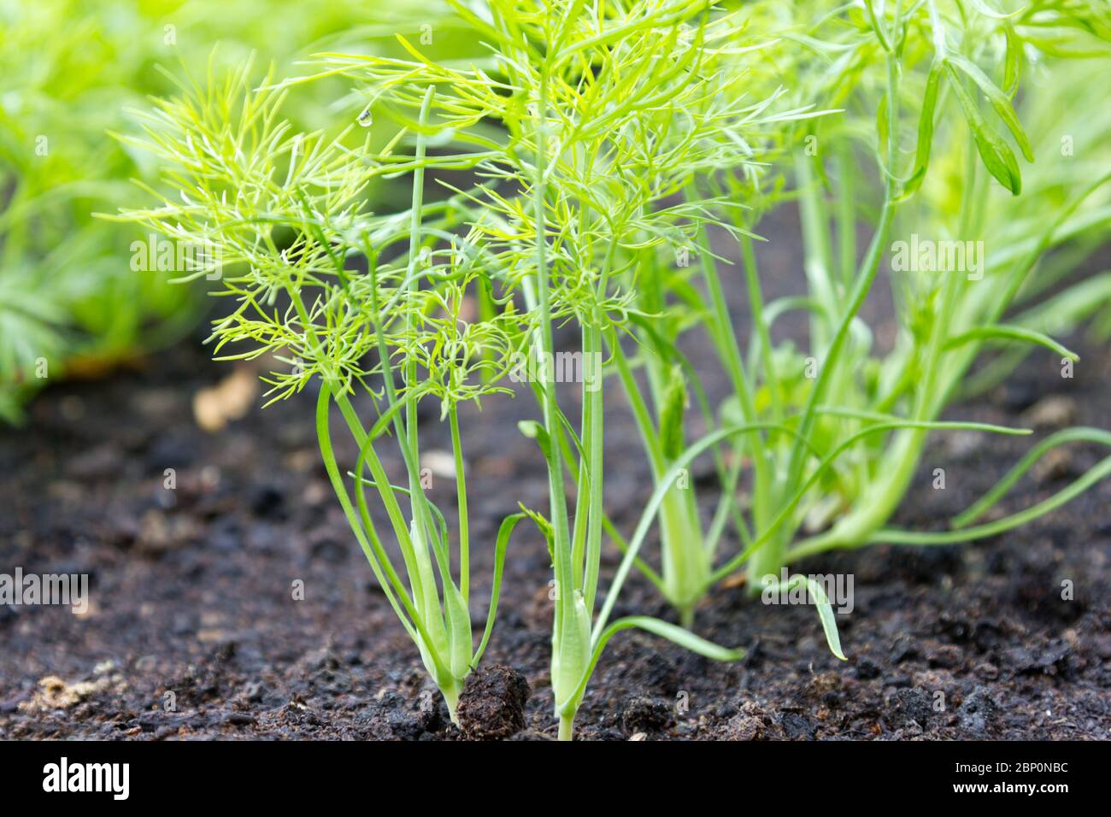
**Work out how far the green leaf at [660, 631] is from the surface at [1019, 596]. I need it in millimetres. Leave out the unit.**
158

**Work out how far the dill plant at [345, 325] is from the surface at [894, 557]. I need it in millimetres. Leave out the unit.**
228

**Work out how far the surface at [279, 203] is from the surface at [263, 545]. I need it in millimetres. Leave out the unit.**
232

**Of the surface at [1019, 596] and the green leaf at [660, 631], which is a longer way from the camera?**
surface at [1019, 596]

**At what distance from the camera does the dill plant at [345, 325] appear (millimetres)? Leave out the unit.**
411

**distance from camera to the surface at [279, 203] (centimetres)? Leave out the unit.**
39.6

